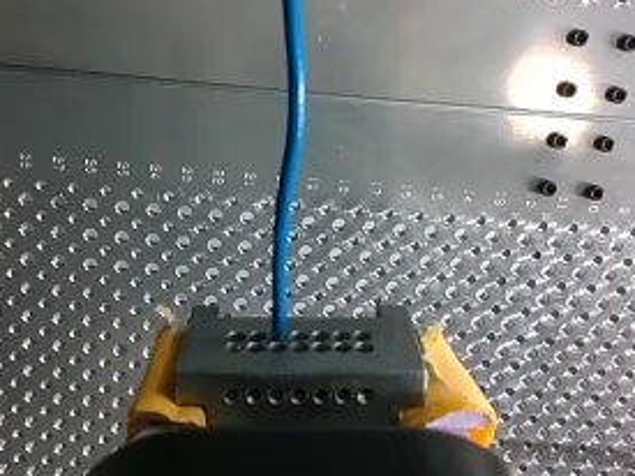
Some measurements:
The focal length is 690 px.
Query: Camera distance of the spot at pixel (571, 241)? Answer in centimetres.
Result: 46.0 cm
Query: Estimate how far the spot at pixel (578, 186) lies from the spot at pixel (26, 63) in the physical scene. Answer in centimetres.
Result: 34.8 cm
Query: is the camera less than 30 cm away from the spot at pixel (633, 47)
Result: nope
